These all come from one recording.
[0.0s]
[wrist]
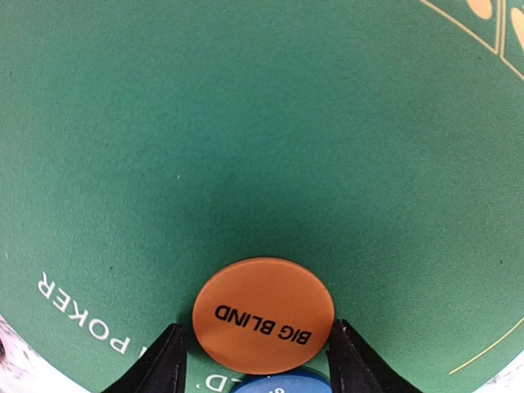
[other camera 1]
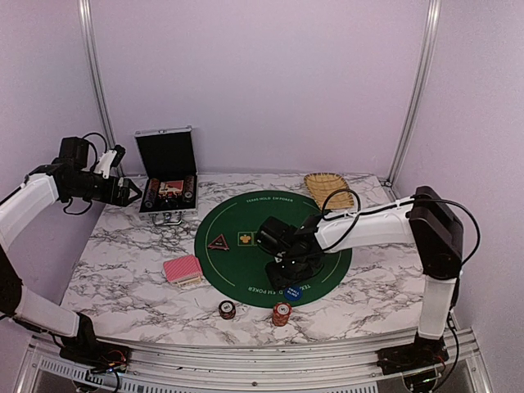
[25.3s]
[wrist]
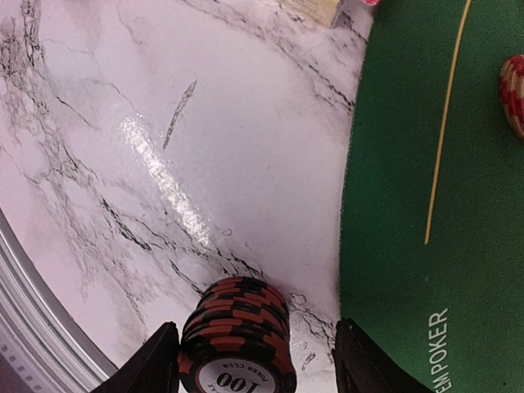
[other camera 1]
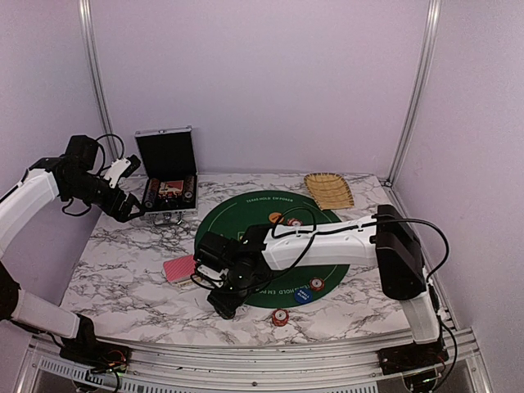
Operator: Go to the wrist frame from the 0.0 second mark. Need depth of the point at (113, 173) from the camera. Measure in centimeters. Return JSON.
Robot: {"answer_cm": 8.5}
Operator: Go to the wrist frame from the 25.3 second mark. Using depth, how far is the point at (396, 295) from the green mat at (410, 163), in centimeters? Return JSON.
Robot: {"answer_cm": 5.5}
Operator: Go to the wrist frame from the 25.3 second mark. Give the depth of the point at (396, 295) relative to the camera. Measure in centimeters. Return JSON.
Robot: {"answer_cm": 10.6}
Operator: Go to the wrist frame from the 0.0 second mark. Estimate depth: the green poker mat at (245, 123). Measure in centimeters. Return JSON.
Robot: {"answer_cm": 8.3}
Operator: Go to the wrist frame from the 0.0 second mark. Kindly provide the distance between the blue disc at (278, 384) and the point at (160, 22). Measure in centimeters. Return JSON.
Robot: {"answer_cm": 13.8}
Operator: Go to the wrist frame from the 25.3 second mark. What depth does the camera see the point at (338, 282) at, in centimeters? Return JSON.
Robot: {"answer_cm": 10.8}
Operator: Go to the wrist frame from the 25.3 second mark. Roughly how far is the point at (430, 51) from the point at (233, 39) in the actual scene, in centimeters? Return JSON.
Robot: {"answer_cm": 7.8}
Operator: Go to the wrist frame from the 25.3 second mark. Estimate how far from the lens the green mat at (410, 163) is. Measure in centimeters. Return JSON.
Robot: {"answer_cm": 9.6}
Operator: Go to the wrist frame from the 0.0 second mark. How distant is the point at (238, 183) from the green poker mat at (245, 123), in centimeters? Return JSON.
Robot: {"answer_cm": 1.8}
